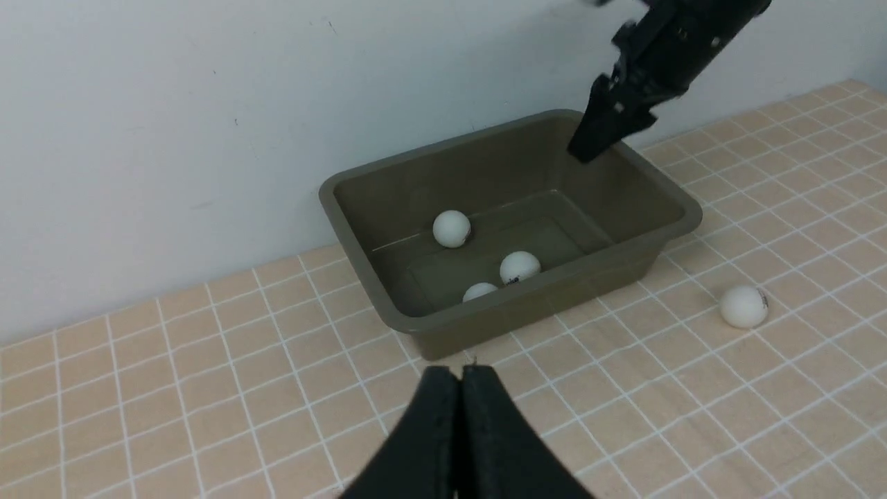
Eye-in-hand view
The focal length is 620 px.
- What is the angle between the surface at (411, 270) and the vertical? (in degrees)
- 90 degrees
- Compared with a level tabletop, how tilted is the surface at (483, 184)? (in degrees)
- 87 degrees
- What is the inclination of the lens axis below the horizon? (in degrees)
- 41 degrees
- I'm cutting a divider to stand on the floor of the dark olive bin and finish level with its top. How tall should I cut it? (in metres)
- 0.094 m
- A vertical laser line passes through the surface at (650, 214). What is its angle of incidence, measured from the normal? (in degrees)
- 79 degrees
